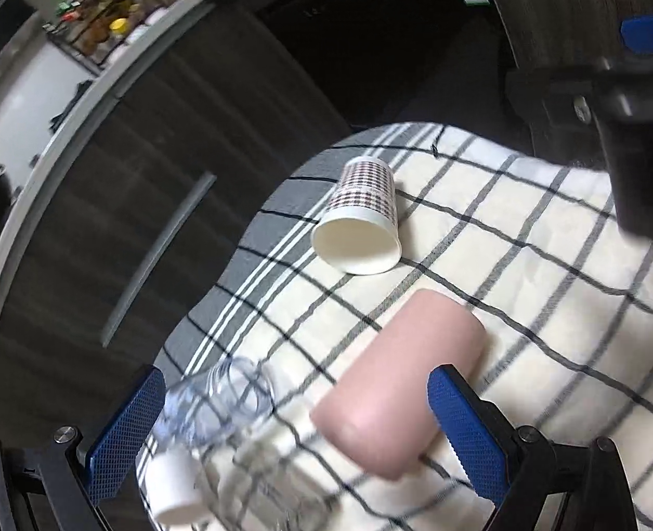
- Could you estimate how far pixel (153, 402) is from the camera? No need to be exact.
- 0.09 m.
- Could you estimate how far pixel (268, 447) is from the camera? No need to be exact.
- 0.25 m.
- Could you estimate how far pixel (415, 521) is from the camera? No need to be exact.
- 0.16 m.
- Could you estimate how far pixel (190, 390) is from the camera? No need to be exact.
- 0.25 m.
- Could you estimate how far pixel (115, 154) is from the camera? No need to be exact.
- 0.63 m.
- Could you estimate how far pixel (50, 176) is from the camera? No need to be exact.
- 0.53 m.
